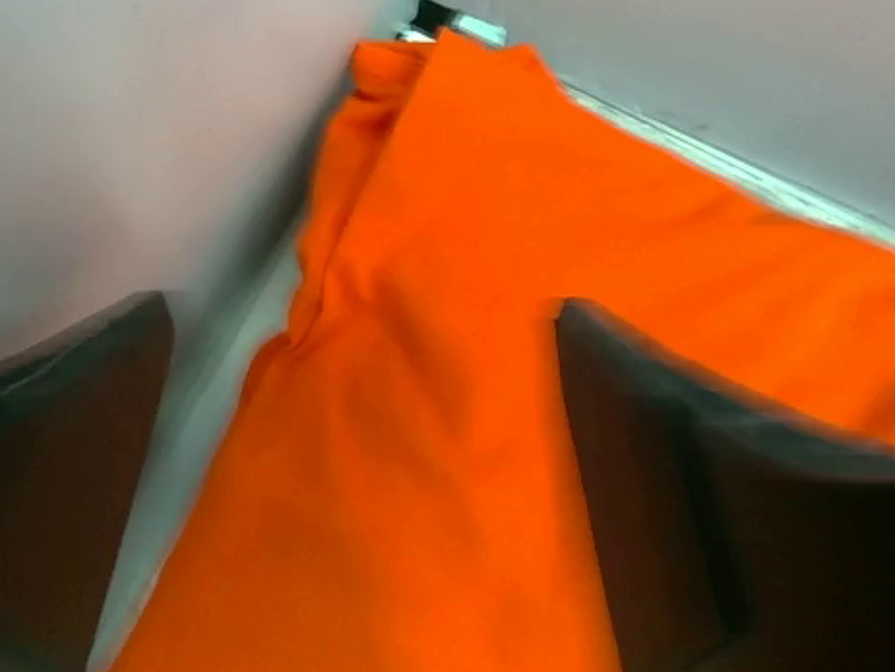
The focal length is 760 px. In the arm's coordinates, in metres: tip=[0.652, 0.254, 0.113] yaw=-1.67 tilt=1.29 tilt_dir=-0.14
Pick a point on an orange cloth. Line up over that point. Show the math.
Orange cloth: at (386, 531)
Where the gripper would land: (332, 390)
Offset right in the image ≈ 0.016 m
Offset up in the image ≈ -0.038 m
Image right, in the arm's axes = (cos(yaw), sin(yaw)) = (cos(-1.67), sin(-1.67)) = (-0.099, -0.995)
Image up, in the arm's axes = (-sin(yaw), cos(yaw)) = (0.995, -0.099)
Move = offset right * image right + offset up * image up = 0.016 * (-0.099, -0.995) + (-0.038) * (0.995, -0.099) = (-0.039, -0.012) m
New position = tip + move = (0.652, 0.254) + (-0.039, -0.012) = (0.613, 0.242) m
Length of the move = sqrt((-0.039)^2 + (-0.012)^2) = 0.041 m
Lined up to begin with (within 0.02 m)? 0.041 >= 0.02, so no
